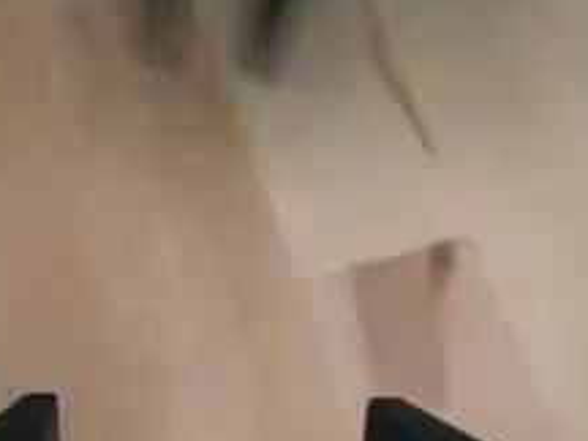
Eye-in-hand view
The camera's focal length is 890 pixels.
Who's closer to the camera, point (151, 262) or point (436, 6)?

point (151, 262)

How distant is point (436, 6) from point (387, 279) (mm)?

about 79 mm

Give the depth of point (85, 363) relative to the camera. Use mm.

about 197 mm

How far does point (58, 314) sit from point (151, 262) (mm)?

about 25 mm

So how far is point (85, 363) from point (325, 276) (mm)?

about 60 mm

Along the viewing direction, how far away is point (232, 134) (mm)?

about 226 mm

